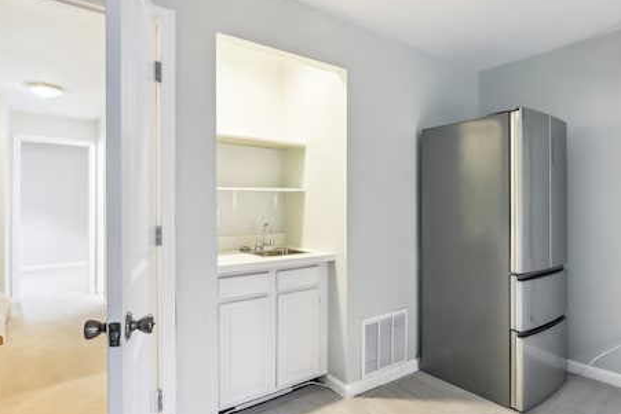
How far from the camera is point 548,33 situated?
8.95 feet

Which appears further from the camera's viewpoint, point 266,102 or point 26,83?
point 26,83

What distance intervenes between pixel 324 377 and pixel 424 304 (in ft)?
3.10

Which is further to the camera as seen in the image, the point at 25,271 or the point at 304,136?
the point at 25,271

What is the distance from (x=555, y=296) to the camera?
8.70 ft

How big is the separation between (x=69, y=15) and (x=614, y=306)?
4.23 meters

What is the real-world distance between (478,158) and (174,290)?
206 cm

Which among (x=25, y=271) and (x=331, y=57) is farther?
(x=25, y=271)

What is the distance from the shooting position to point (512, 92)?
3.27 metres

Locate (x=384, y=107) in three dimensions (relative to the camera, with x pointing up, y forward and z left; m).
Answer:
(0.73, 2.76, -0.54)

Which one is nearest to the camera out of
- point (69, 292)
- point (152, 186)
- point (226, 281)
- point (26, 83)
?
point (152, 186)

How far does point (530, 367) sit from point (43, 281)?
6609 millimetres

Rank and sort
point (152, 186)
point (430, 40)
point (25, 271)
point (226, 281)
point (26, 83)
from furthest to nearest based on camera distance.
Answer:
point (25, 271)
point (26, 83)
point (430, 40)
point (226, 281)
point (152, 186)

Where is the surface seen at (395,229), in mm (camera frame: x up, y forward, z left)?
(-164, 2856, -641)

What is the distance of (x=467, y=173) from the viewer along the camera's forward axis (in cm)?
261

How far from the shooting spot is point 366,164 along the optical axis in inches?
104

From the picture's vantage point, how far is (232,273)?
2.17m

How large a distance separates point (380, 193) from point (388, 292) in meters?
0.74

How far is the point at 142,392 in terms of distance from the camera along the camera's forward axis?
139 cm

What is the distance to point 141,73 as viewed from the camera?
1.35m

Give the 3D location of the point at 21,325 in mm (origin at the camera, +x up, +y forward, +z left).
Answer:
(-1206, 3754, 2954)

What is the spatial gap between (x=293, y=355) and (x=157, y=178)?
1491 millimetres

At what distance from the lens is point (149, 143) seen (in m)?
1.58
